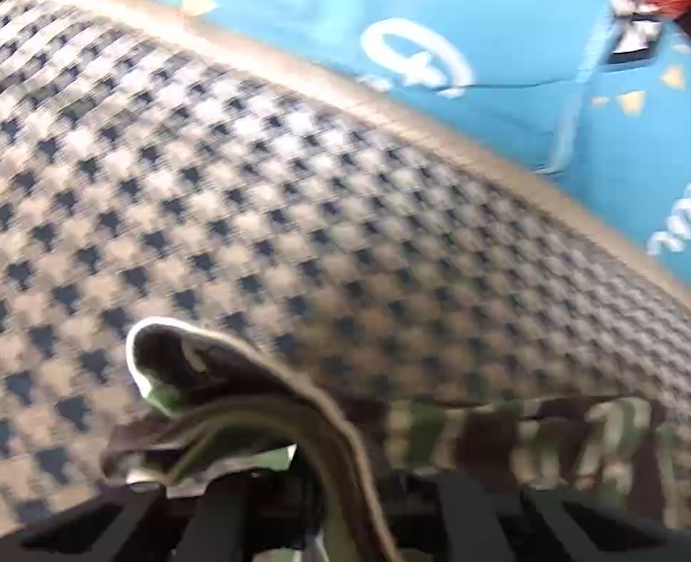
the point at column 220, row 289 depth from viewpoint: 23.0 cm.
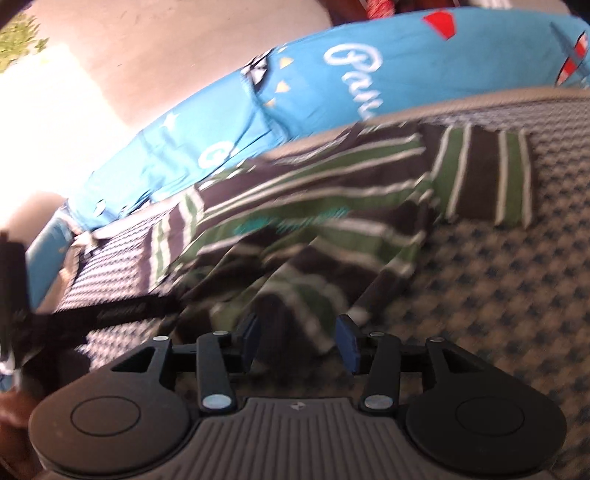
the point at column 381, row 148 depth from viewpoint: 31.6 cm.
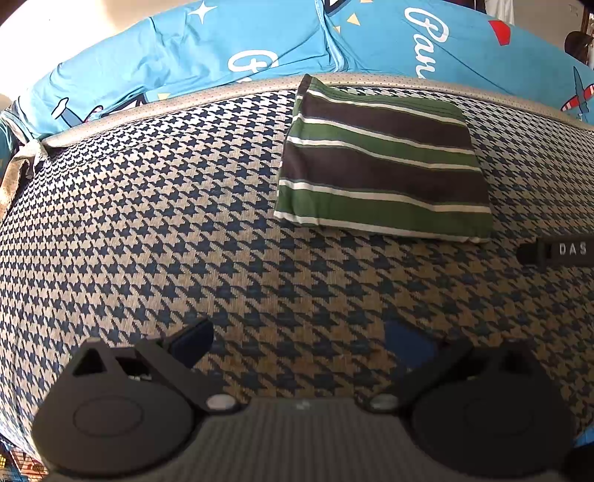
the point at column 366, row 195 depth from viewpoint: 22.1 cm.
